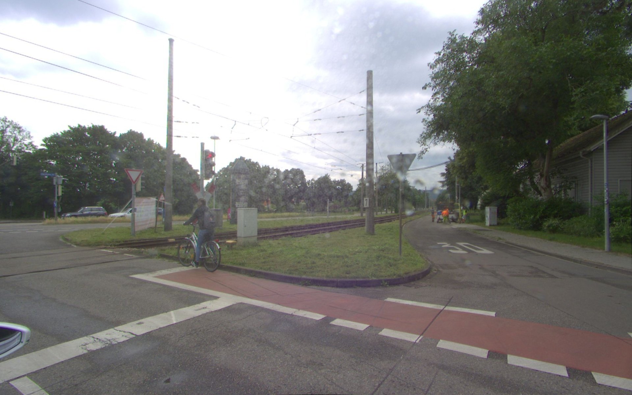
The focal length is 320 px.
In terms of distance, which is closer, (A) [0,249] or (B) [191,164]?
(A) [0,249]

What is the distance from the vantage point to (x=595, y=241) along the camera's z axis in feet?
43.7

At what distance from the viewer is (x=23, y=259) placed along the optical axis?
9286 millimetres

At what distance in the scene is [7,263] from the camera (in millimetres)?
8680

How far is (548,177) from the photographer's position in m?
19.9

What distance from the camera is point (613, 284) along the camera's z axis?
6950 mm

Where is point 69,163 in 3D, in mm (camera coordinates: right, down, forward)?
(-35106, -5500, 45946)

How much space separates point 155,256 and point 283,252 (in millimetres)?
4102

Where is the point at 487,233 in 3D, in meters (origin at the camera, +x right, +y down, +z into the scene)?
(10.71, 1.80, 20.24)

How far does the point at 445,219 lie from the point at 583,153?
53.9ft

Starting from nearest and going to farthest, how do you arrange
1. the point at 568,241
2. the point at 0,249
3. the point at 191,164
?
the point at 0,249 < the point at 568,241 < the point at 191,164

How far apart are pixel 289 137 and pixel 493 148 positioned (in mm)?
14729

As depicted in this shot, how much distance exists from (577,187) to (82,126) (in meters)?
59.6

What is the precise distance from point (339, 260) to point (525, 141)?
57.6ft

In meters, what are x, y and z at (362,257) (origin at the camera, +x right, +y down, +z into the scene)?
(1.31, 1.45, 9.09)

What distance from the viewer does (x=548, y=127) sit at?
59.2 ft

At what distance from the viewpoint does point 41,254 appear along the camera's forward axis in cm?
1025

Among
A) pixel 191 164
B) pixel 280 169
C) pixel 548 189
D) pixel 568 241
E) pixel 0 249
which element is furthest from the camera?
pixel 280 169

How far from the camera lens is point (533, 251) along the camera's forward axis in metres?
12.2

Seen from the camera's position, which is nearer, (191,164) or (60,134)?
(60,134)

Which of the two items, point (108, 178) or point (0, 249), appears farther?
point (108, 178)

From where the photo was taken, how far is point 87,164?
4635 centimetres

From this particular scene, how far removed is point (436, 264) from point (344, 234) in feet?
26.1
